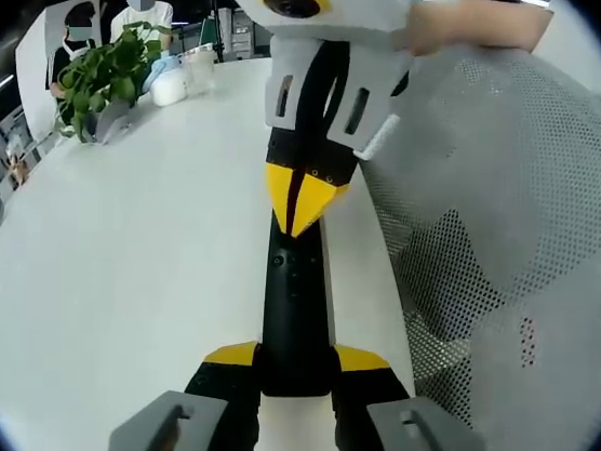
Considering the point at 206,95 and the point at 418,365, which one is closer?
the point at 418,365

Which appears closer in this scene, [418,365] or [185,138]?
[418,365]

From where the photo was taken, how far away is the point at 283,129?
129 millimetres

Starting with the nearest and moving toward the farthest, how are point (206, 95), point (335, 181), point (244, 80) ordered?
point (335, 181) → point (206, 95) → point (244, 80)

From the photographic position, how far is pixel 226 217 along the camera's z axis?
191 mm

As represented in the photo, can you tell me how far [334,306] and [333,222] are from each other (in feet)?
0.24

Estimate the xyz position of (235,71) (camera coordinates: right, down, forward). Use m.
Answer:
(-0.260, -0.619, 0.739)

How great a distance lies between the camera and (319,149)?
4.86 inches

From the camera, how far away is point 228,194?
0.21 metres

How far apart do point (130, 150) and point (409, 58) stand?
0.41m

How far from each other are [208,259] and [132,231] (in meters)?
0.10

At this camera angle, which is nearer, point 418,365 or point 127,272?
point 418,365

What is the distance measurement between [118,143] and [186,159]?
0.823 ft

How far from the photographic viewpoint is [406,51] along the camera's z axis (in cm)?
7.7

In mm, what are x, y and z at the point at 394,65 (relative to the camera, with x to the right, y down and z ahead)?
(45, -78, 84)

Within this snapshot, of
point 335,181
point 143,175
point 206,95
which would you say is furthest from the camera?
point 206,95

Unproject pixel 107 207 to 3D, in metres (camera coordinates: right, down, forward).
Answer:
(-0.234, -0.025, 0.203)

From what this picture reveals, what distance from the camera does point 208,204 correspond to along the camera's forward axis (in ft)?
0.67

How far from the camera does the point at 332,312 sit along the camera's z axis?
0.451 feet

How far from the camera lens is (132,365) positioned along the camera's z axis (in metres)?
0.10

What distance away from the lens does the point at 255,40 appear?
173.43 inches

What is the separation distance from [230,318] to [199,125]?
33.4cm

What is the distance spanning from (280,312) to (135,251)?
0.14 metres
